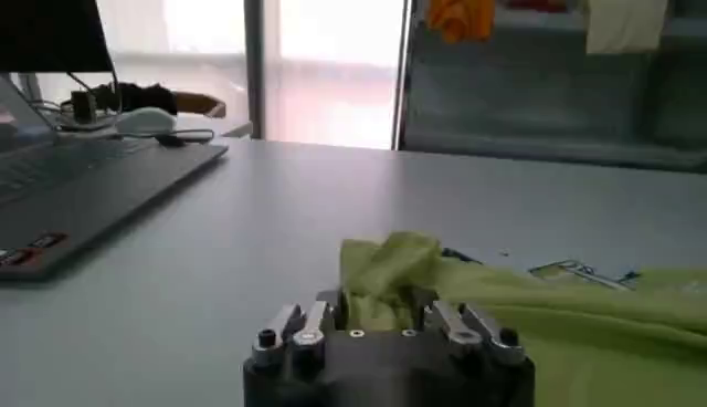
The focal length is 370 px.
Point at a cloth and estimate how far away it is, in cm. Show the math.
Pixel: (626, 21)
Endpoints: (589, 27), (662, 27)
Apparent span = 662 − 589 = 73 px
Real span ≈ 19.1 cm
Depth = focal length × real span / apparent span = 370 × 19.1 / 73 = 96.8 cm
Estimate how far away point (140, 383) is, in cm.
16.3
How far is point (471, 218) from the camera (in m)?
0.37
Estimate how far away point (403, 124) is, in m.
1.05
